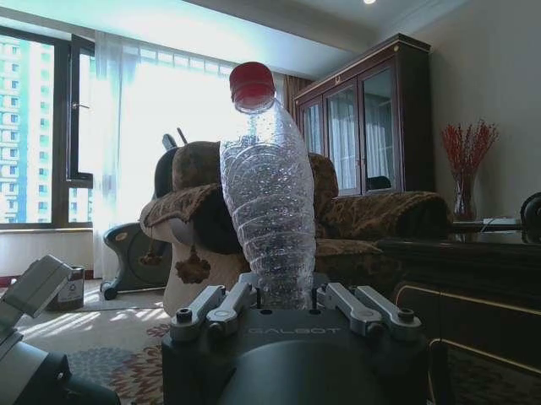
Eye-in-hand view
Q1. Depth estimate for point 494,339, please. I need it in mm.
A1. around 547 millimetres

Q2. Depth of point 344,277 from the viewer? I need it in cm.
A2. around 109.5 centimetres

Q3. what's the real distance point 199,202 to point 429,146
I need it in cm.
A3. around 247.3 centimetres

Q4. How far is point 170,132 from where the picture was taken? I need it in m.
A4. around 3.361 metres

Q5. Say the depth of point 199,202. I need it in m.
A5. around 0.910 metres

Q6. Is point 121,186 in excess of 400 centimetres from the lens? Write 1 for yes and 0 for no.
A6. 0

